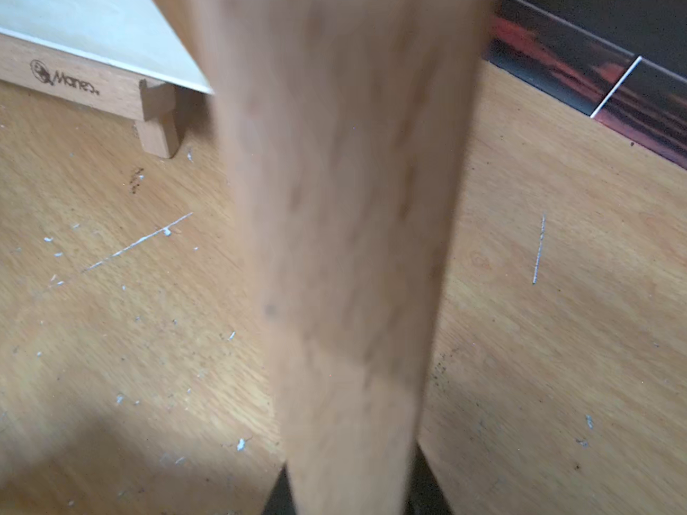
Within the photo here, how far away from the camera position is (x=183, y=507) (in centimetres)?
14.7

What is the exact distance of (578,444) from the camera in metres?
0.177

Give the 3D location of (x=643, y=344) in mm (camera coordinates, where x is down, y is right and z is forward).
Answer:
(46, 172, 207)

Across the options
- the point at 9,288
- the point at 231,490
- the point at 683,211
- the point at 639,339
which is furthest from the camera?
the point at 683,211

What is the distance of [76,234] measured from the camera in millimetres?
199

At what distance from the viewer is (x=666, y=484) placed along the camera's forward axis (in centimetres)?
17.3

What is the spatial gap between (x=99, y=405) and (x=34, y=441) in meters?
0.026

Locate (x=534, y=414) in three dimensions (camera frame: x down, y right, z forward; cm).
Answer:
(7.3, 9.6, 18.1)

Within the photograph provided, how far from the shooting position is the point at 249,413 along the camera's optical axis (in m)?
0.166

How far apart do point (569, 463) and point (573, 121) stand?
24.7 centimetres

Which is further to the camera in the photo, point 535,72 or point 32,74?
point 535,72

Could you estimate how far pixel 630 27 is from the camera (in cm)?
26.2

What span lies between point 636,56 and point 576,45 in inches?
1.70

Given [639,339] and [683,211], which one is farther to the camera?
[683,211]

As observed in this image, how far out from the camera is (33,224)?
0.199 meters

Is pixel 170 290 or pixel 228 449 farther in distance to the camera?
pixel 170 290

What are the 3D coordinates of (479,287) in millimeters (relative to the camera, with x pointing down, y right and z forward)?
(16, 81, 212)

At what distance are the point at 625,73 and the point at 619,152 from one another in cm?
5.8

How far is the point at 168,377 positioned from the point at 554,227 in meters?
0.247

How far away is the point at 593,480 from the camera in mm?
170

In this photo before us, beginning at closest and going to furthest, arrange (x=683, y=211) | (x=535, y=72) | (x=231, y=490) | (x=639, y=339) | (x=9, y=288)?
(x=231, y=490) < (x=9, y=288) < (x=639, y=339) < (x=683, y=211) < (x=535, y=72)

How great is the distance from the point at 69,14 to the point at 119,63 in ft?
0.109

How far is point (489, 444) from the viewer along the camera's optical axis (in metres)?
0.172
